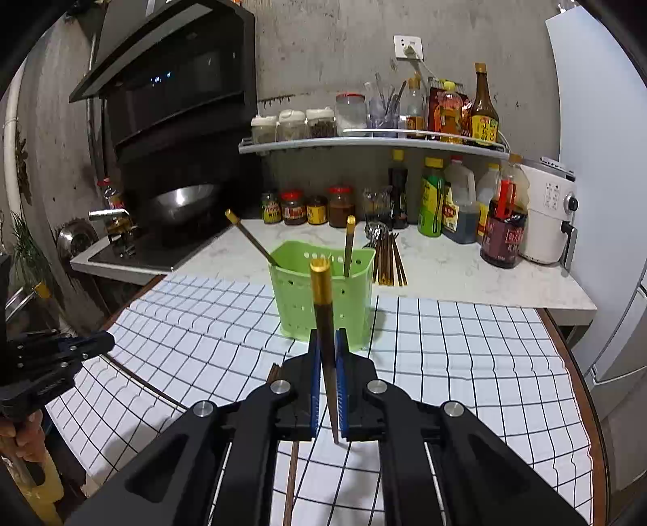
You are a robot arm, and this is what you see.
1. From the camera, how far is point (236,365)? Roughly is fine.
approximately 13 inches
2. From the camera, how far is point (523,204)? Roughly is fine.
approximately 18 inches
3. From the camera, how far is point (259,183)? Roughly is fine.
approximately 33 inches
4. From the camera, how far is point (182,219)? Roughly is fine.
approximately 27 inches
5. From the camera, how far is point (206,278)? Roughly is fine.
approximately 22 inches
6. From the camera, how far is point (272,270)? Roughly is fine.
approximately 13 inches
